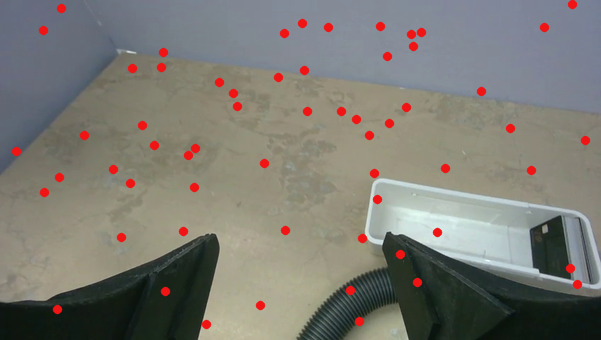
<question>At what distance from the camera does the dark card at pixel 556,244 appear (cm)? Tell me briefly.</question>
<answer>About 38.6 cm from the camera.</answer>
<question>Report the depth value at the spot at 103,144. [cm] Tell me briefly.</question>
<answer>59.9 cm from the camera.</answer>
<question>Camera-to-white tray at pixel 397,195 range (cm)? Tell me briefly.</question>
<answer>Estimated at 44.8 cm.</answer>
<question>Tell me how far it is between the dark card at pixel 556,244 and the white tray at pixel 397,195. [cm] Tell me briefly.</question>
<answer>~20.5 cm</answer>
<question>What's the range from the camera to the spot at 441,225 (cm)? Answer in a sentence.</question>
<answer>The spot at 441,225 sits about 45.1 cm away.</answer>
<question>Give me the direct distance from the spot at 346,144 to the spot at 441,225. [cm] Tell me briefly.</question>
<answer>Straight line: 20.9 cm.</answer>
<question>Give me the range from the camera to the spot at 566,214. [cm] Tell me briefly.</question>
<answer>About 39.4 cm from the camera.</answer>
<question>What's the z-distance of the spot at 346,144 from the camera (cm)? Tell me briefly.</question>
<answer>Roughly 55.5 cm from the viewpoint.</answer>
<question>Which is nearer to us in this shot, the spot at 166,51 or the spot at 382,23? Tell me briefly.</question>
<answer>the spot at 382,23</answer>
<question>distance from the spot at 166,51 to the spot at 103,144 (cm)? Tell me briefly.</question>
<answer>Roughly 28.5 cm.</answer>
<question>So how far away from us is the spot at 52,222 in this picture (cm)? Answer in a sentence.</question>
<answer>It's about 50.6 cm away.</answer>
